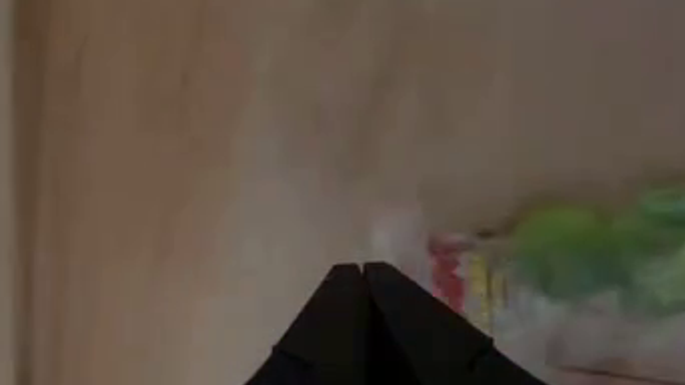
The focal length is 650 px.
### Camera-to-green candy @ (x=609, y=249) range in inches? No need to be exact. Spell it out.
five inches

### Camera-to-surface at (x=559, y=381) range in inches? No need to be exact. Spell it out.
six inches

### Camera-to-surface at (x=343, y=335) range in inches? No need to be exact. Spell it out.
three inches

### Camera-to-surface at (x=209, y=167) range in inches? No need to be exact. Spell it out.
five inches

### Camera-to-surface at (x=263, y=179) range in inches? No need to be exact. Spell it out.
five inches

